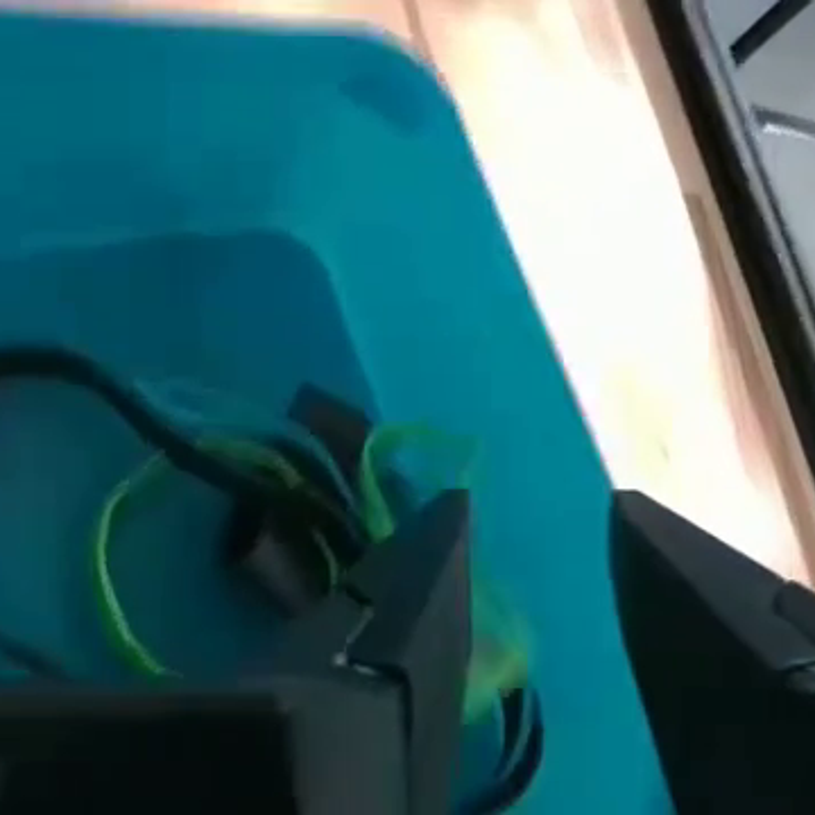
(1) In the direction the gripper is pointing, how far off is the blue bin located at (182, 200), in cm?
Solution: 9.4
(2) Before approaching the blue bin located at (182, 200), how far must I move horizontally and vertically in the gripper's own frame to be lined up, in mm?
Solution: left: 87, then up: 39
